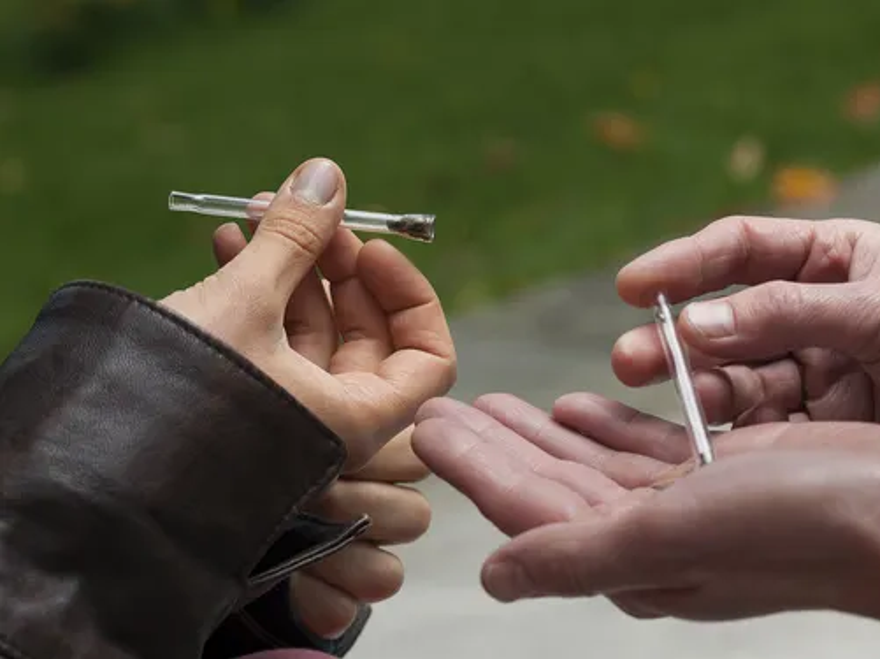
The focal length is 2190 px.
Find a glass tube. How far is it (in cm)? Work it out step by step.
Pixel: (352, 215)
Edges: (169, 201), (432, 229)
Size in the image = sqrt((432 - 169)^2 + (229 - 201)^2) = 264 px
Real size: about 8.7 cm
Depth = focal length * real size / size in the image = 2190 * 8.7 / 264 = 72.2 cm
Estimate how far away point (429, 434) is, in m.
0.660
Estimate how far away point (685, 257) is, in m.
0.709
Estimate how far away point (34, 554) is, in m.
0.600
